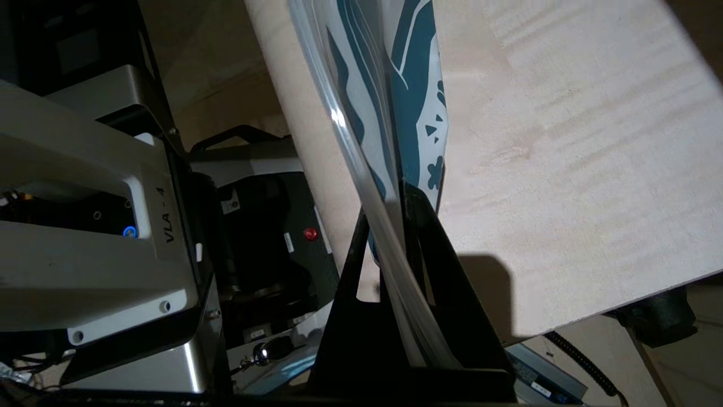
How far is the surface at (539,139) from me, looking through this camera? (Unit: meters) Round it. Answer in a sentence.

The surface at (539,139) sits 0.19 meters from the camera.

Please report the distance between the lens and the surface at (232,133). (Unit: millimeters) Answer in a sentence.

Looking through the camera, the surface at (232,133) is about 867 millimeters away.

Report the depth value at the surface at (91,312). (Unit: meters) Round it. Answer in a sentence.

Seen from the camera, the surface at (91,312) lies at a depth of 0.33 meters.

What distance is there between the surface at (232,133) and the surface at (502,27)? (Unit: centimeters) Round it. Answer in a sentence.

The real-world distance between the surface at (232,133) and the surface at (502,27) is approximately 78 centimeters.

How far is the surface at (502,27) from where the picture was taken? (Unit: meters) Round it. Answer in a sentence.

The distance between the lens and the surface at (502,27) is 0.20 meters.

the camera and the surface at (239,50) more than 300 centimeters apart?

No.

